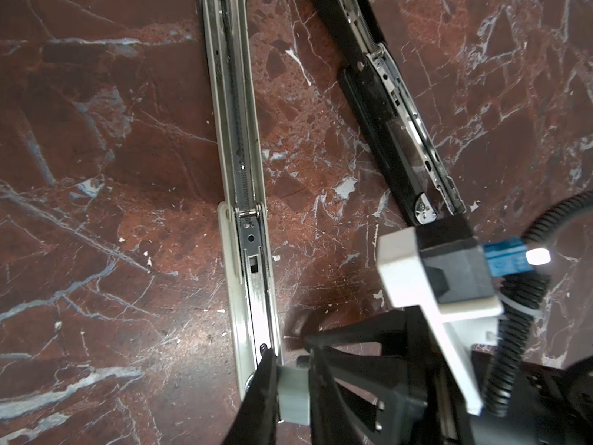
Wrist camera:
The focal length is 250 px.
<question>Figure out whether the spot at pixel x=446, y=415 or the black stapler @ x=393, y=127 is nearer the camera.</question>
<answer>The spot at pixel x=446, y=415.</answer>
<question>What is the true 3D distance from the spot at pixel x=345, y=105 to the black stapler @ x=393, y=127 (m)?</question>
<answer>0.041 m.</answer>
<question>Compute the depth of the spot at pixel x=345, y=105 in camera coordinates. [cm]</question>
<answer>19.8 cm.</answer>
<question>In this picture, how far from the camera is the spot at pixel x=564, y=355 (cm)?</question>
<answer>37.3 cm.</answer>
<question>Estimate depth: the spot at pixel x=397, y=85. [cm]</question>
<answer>17.7 cm.</answer>
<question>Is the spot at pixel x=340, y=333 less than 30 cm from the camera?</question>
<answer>Yes.</answer>
